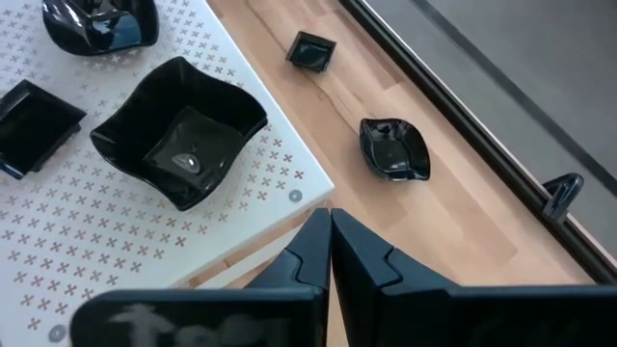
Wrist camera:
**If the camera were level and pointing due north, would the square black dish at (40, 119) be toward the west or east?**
West.

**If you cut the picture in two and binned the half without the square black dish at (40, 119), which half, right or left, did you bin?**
Right.

